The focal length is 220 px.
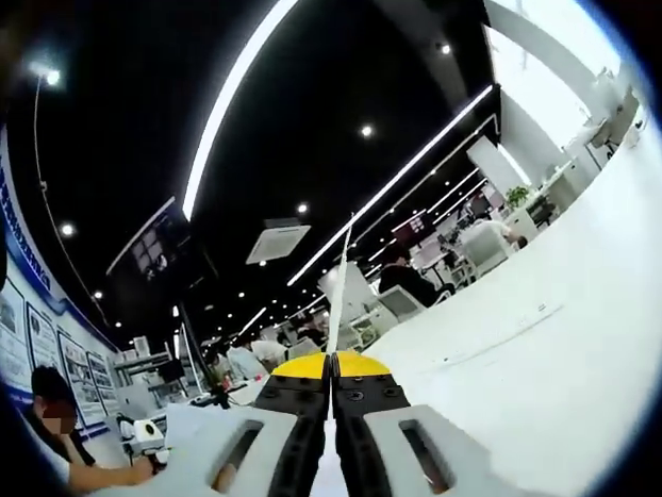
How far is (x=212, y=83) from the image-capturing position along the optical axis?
1.406m

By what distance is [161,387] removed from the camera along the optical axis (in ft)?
9.428

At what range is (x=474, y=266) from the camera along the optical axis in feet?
6.563

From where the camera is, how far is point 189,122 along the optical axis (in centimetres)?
160.7

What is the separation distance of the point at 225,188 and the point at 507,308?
10.211ft

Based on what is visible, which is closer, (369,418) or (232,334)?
(369,418)

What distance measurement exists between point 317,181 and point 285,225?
3.092 ft

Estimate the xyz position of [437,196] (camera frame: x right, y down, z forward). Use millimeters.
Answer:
(3224, -1585, 6098)

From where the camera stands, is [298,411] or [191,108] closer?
[298,411]

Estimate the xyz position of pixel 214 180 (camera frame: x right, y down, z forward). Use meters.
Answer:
(-1.484, -0.875, 2.493)

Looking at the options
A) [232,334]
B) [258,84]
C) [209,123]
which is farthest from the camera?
[232,334]

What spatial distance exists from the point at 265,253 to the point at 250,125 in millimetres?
2184

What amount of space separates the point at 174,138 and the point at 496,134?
7222mm

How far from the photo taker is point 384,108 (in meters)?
2.850

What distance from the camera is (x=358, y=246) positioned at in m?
6.415

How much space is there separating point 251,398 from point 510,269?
2.117 meters

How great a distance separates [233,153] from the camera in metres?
2.340

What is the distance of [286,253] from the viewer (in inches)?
163.79

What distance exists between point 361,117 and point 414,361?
3.267 meters

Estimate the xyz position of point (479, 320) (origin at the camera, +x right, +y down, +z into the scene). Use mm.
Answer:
(328, 158, 398)

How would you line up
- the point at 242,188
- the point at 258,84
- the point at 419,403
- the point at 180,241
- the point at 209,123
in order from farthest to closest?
the point at 242,188, the point at 258,84, the point at 209,123, the point at 180,241, the point at 419,403

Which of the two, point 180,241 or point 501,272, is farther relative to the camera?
point 180,241

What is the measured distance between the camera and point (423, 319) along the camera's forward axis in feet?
2.692
